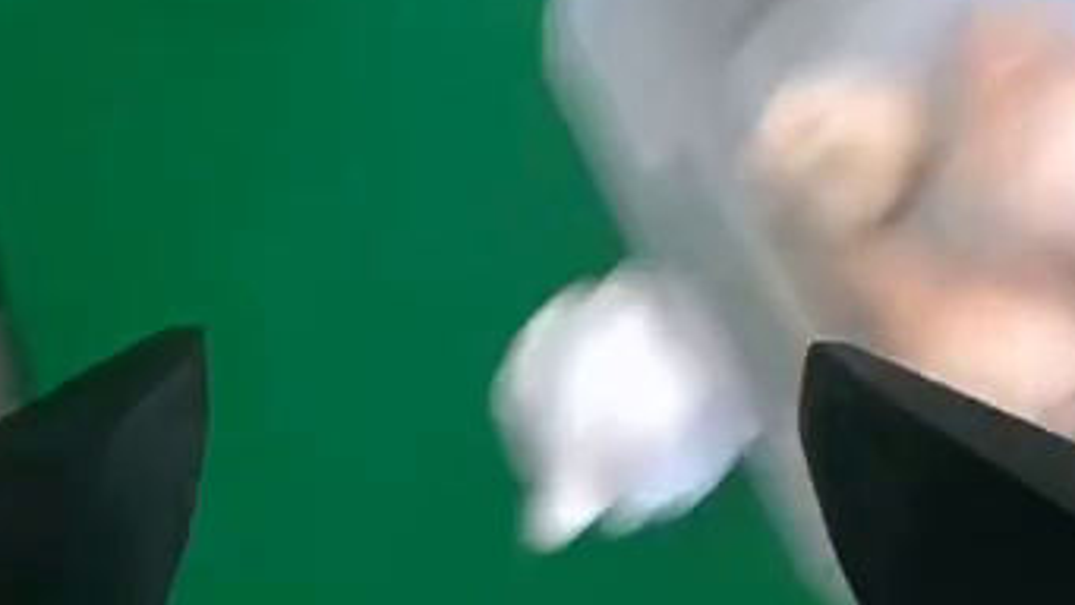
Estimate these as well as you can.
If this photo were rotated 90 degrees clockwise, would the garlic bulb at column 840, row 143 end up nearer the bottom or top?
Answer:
Bottom.
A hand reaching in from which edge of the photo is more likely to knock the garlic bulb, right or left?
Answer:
Right.
